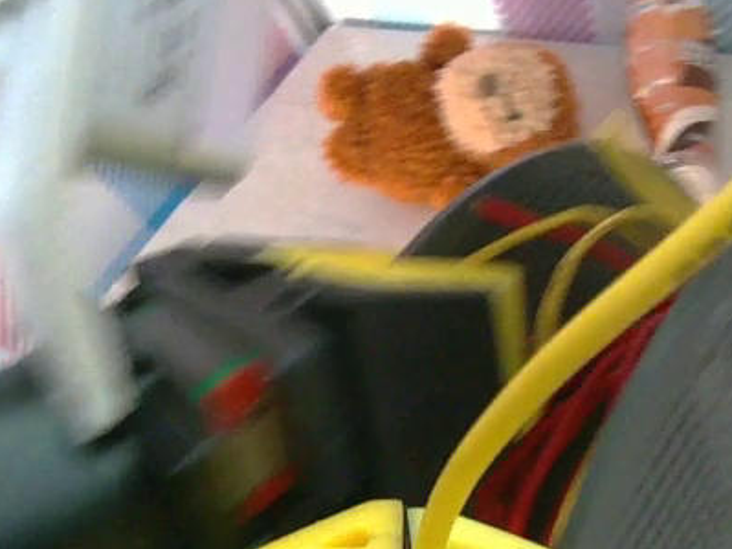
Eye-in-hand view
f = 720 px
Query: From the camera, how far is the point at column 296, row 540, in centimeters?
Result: 8.0 centimeters.
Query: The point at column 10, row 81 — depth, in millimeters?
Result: 94 millimeters.
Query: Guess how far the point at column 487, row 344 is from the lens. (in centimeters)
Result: 13.5 centimeters.
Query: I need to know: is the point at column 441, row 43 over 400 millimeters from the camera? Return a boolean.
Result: True
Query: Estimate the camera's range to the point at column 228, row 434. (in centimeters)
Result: 9.4 centimeters.
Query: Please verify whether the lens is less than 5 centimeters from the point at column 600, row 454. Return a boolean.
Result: False
